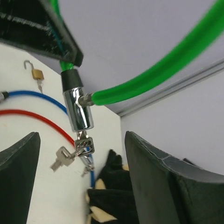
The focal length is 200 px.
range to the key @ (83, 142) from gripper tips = 0.04 m
